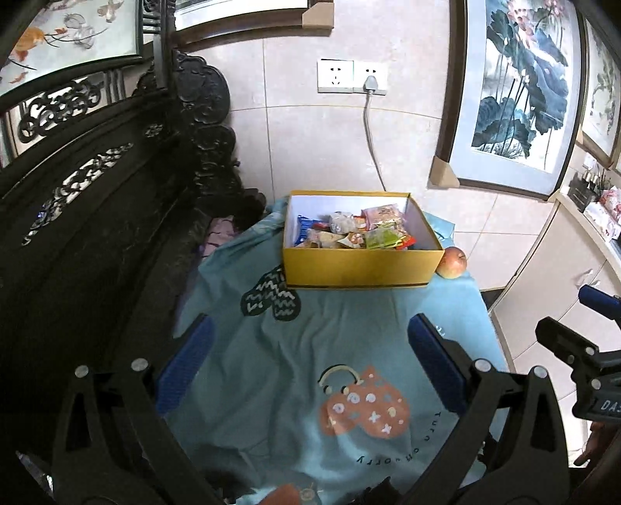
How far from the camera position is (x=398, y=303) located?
0.478m

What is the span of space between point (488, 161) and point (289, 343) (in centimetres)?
74.8

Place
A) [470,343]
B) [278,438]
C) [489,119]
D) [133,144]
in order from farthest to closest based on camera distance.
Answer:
[489,119], [470,343], [133,144], [278,438]

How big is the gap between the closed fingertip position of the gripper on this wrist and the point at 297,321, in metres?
0.342

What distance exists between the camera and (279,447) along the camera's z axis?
26.5 centimetres

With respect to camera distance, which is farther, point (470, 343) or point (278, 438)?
point (470, 343)

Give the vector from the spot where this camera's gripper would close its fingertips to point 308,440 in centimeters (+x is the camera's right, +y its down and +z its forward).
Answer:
(-0.2, 26.1, 14.6)

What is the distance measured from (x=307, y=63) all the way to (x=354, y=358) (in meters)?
0.641

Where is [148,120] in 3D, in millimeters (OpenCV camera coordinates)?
(-324, -254, 347)

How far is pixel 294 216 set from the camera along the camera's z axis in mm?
634

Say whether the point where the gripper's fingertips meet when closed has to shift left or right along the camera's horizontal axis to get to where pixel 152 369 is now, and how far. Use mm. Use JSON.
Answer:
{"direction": "left", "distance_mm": 55}

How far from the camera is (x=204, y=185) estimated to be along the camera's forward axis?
577mm

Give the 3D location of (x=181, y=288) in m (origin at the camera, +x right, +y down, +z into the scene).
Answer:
(-0.268, 0.086, 0.440)

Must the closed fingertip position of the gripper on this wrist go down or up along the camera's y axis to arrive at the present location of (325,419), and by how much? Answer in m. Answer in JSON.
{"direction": "down", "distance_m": 0.238}

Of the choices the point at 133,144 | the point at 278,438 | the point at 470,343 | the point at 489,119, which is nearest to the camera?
the point at 278,438

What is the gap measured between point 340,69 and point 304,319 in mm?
569

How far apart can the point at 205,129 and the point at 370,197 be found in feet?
1.469

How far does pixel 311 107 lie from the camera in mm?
521

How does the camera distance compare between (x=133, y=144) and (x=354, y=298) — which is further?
(x=354, y=298)

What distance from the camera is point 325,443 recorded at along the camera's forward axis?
27.3 centimetres

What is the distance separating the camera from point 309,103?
20.27 inches

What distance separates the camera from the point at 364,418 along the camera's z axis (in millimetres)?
307

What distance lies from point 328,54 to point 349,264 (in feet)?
1.592

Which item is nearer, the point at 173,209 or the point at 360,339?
the point at 360,339

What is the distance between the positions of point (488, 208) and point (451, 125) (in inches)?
15.71

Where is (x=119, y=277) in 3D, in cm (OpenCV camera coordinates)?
(-31.9, 5.1, 30.3)

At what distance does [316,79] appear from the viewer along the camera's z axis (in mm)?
470
